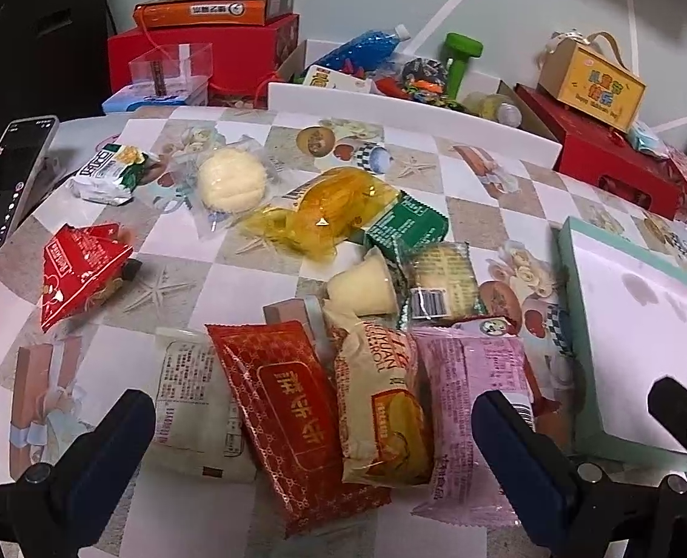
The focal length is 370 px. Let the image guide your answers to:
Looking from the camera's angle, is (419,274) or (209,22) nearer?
(419,274)

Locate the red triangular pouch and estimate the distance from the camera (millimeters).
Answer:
[83,270], 179 millimeters

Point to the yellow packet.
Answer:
(384, 410)

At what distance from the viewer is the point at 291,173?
1.116 ft

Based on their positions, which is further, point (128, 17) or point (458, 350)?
point (128, 17)

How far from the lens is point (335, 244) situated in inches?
10.33

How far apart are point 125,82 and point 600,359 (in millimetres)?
759

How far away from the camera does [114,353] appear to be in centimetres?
19.5

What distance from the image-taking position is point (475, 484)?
0.130 metres

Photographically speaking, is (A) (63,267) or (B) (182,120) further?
(B) (182,120)

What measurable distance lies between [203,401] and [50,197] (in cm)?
24.0

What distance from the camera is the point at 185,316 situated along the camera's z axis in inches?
8.69

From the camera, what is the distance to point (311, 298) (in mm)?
247

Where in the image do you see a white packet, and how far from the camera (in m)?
(193, 410), 0.164 m

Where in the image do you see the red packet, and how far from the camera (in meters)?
(296, 416), 0.171 meters

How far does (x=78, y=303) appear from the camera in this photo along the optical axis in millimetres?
177

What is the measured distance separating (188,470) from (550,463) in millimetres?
157

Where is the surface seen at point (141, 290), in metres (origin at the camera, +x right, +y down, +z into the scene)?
(-0.137, 0.007, 0.228)

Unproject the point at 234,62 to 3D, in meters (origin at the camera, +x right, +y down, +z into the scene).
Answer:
(-0.162, -0.339, 0.494)

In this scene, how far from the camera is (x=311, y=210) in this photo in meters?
0.245

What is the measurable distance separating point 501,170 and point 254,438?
0.388 metres

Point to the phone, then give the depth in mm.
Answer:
(5, 185), 233 mm

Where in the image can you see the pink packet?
(472, 410)
